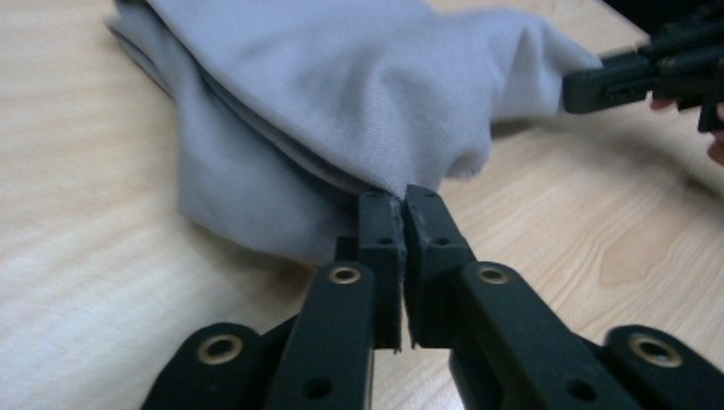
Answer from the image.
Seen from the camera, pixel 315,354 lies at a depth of 5.3 centimeters.
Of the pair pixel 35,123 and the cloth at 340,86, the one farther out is pixel 35,123.
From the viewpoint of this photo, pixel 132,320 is 12.0 centimeters away.
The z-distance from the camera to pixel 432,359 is 14.0 centimeters.
